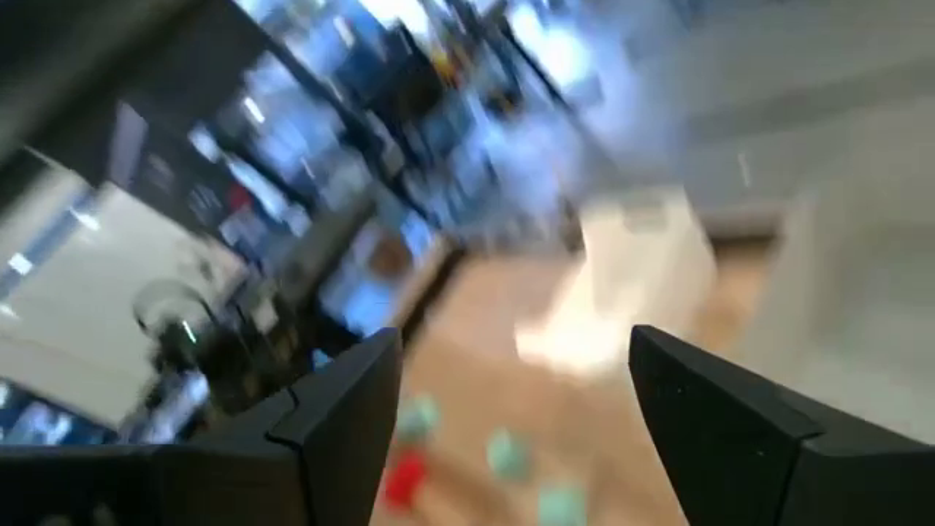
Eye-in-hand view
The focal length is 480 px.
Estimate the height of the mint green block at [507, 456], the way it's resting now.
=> approx. 32 mm
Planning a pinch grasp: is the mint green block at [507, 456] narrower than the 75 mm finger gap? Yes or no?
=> yes
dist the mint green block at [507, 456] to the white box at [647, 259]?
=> approx. 274 mm
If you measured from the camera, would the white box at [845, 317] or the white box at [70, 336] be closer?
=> the white box at [845, 317]
